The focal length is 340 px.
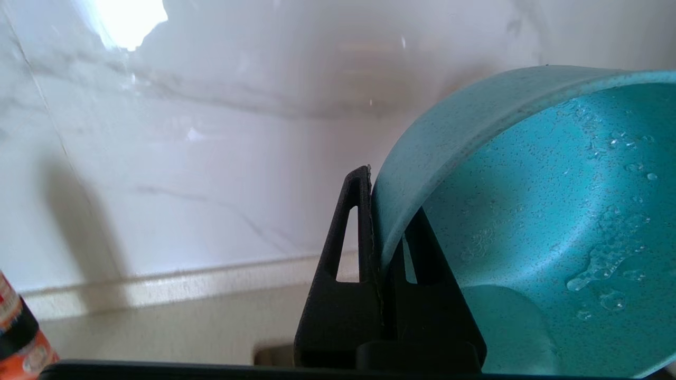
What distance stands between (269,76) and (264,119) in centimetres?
5.2

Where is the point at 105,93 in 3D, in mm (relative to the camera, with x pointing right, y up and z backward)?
(-262, 111, -379)

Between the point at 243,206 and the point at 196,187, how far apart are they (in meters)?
0.06

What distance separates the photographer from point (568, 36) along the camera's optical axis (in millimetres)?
461

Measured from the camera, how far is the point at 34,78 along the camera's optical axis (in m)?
0.36

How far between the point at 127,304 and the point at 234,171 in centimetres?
25.4

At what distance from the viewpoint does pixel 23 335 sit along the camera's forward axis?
33.0 centimetres

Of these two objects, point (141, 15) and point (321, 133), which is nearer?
point (141, 15)

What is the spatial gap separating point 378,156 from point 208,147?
8.79 inches

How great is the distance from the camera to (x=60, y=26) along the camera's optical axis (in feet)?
1.13

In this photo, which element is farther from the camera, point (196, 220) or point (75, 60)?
point (196, 220)

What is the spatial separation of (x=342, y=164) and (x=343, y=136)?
0.04 metres

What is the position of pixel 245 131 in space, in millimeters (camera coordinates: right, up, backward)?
(-119, 77, -428)

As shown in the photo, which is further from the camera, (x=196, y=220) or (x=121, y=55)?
(x=196, y=220)

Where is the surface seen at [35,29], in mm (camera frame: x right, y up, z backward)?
(-307, 163, -342)

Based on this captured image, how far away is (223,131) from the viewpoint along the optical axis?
16.65 inches

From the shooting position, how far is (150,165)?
42.4 centimetres

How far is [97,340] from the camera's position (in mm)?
441

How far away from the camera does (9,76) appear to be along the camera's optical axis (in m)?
0.35

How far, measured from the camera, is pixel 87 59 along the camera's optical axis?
36.1 cm

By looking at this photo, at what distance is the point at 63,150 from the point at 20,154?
0.04m
